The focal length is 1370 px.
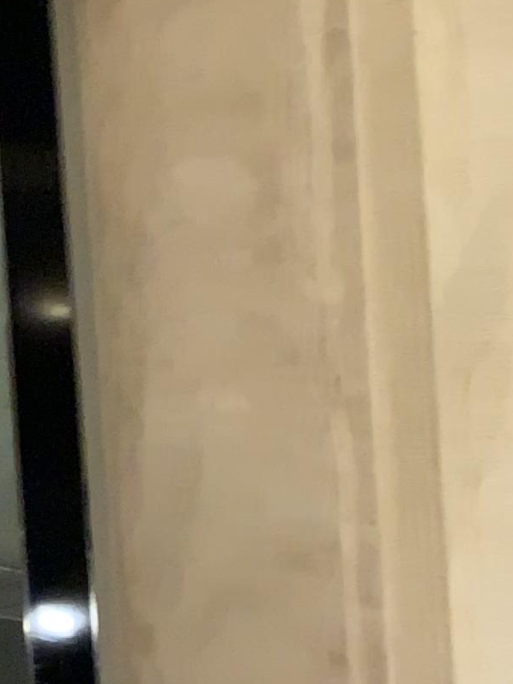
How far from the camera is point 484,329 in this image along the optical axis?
2.63m

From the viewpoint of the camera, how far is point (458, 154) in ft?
8.51

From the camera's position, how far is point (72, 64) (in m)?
2.98

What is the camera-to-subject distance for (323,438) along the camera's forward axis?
2.65 meters

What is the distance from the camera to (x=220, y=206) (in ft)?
9.05

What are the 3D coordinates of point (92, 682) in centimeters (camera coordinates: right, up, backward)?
(-37, -76, -307)

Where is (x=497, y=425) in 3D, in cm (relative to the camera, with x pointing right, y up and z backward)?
(47, -16, -265)

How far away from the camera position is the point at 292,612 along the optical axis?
106 inches

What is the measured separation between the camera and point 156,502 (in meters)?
2.90

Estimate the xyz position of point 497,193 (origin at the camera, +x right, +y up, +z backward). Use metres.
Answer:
(0.47, 0.29, -2.65)

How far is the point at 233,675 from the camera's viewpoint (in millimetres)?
2804

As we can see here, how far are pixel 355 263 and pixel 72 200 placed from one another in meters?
0.71

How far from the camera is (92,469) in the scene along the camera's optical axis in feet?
9.82
